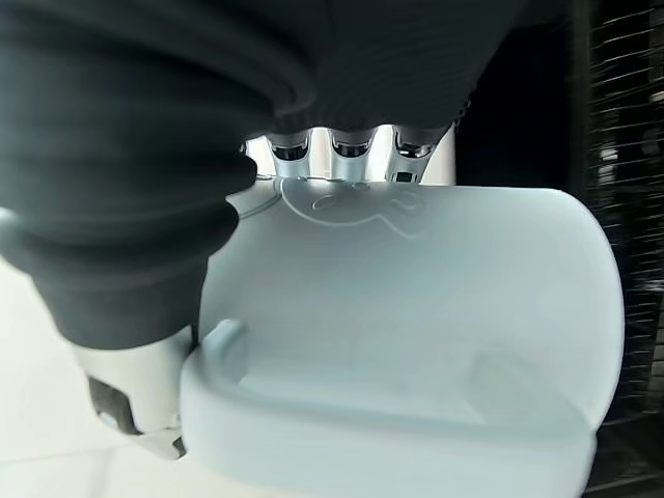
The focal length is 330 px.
Prompt: What's the range from the camera to pixel x=583, y=258, in centimetres?
Response: 9.3

Prompt: Please report the distance between the lens and pixel x=240, y=161. [centimetres]
Response: 6.2

Prompt: what is distance between pixel x=583, y=258 and pixel x=244, y=258
[centimetres]
Response: 9.8

Prompt: Can you measure pixel x=240, y=161 to pixel x=292, y=228, in centimetres?
Response: 4.3

Prompt: How far away does pixel x=323, y=390 sit from the point where this was shot, in centimetres?
Response: 8.7

